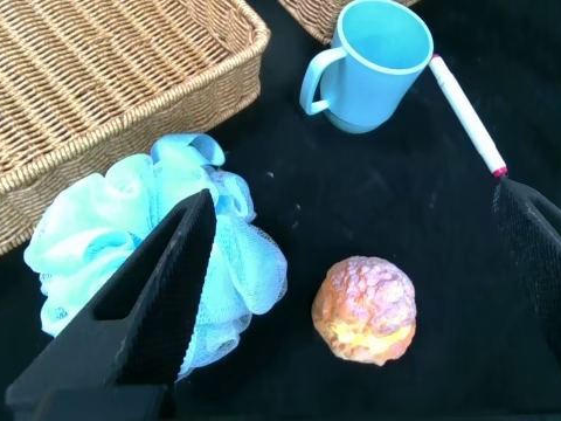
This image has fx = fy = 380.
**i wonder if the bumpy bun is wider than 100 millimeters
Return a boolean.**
False

